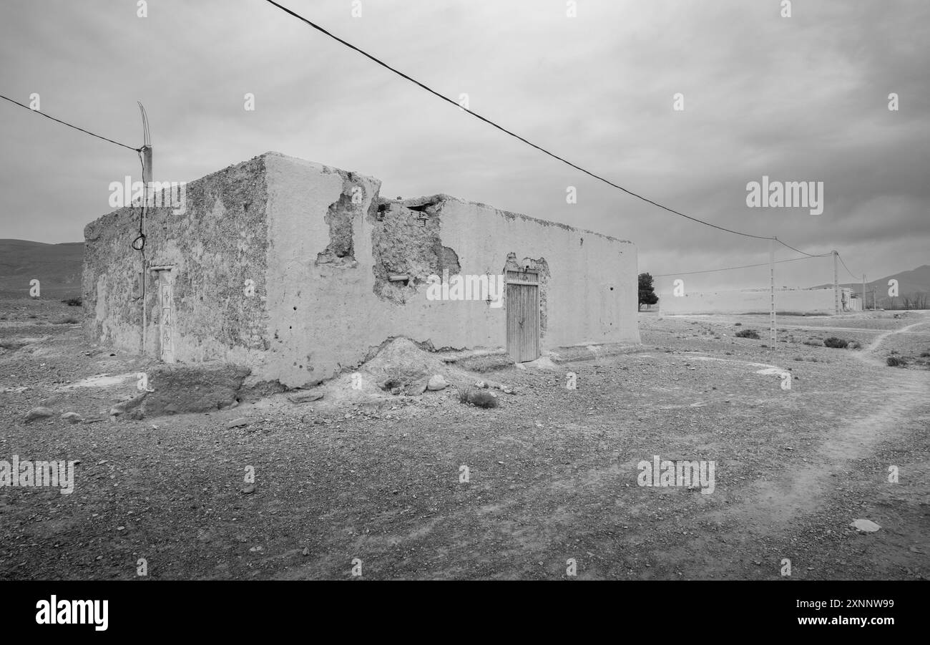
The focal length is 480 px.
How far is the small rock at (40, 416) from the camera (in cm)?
590.2
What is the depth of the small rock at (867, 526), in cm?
324.2
